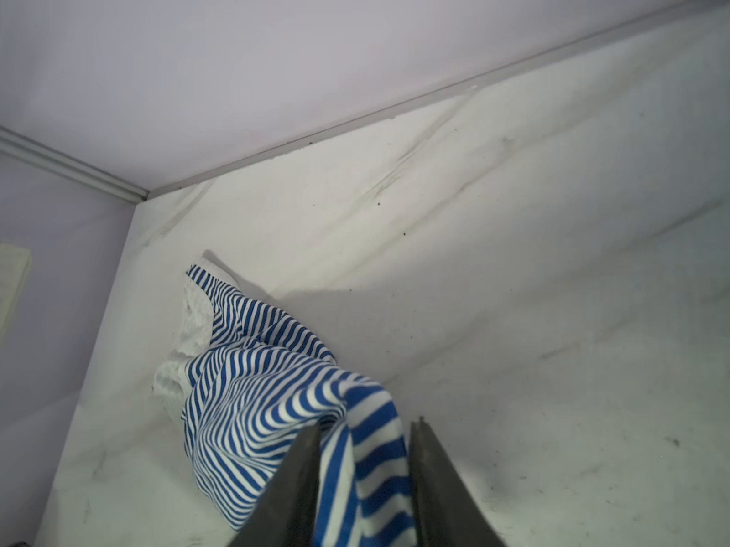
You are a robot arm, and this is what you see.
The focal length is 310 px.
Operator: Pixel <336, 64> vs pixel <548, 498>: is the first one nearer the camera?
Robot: no
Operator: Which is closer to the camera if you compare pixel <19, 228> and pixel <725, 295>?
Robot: pixel <725, 295>
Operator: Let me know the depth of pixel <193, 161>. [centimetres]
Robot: approx. 49.5 centimeters
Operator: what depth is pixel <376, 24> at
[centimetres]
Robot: approx. 24.3 centimeters
